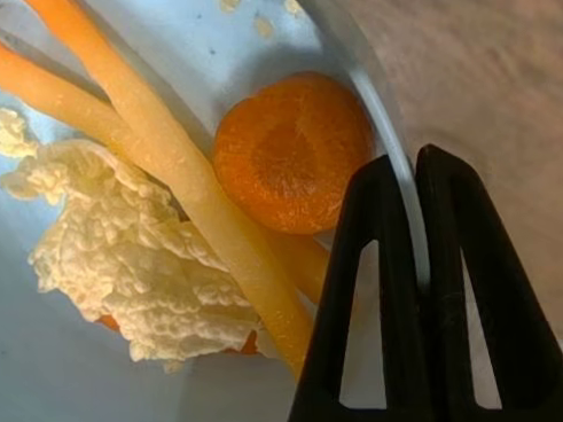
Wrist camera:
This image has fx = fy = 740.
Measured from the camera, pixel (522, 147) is 63.7 cm away.
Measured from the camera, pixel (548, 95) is 61.0 cm away.
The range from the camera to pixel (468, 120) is 62.6 cm.
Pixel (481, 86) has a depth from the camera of 60.8 cm.
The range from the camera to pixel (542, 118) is 62.1 cm.
